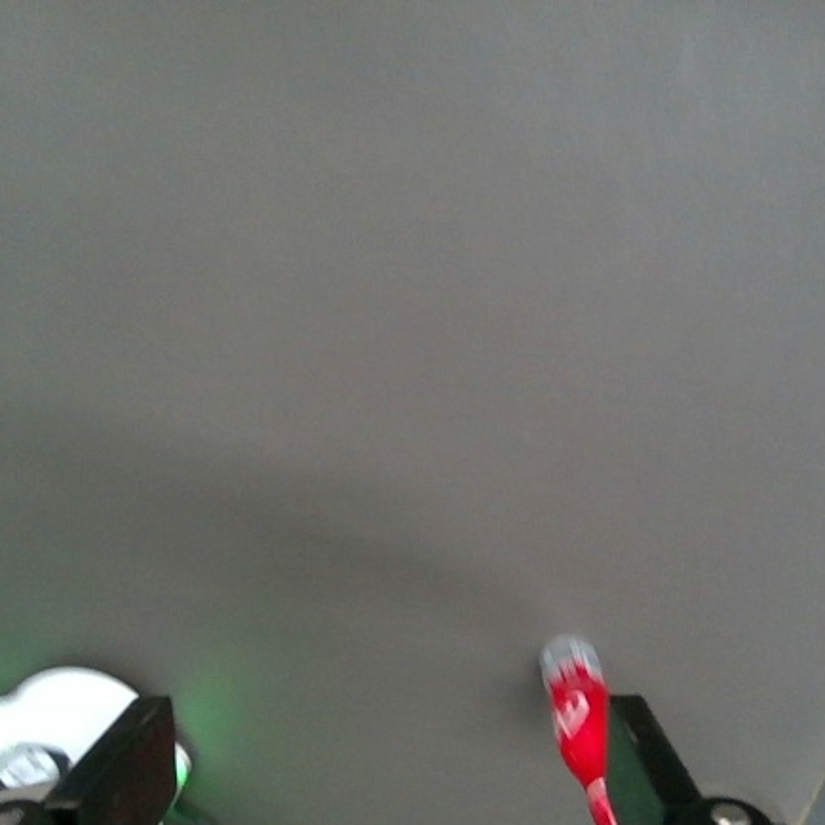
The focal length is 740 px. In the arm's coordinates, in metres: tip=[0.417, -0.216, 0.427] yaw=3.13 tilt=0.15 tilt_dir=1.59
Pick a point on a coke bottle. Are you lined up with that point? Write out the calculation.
Coke bottle: pixel (576, 730)
Going straight down, the gripper lands at: (414, 371)
Error right in the picture: about 0.115 m
Error up in the picture: about -0.256 m
Picture right, in the arm's axes = (cos(yaw), sin(yaw)) = (cos(3.13), sin(3.13)) = (-1.000, 0.012)
Picture up, in the arm's axes = (-sin(yaw), cos(yaw)) = (-0.012, -1.000)
Move = error right * picture right + error up * picture up = 0.115 * (-1.000, 0.012) + (-0.256) * (-0.012, -1.000) = (-0.112, 0.257) m
Target = tip + move = (0.417, -0.216) + (-0.112, 0.257) = (0.305, 0.041) m
Length of the move = sqrt((-0.112)^2 + 0.257^2) = 0.280 m
Lined up (within 0.02 m)? 0.280 >= 0.02, so no
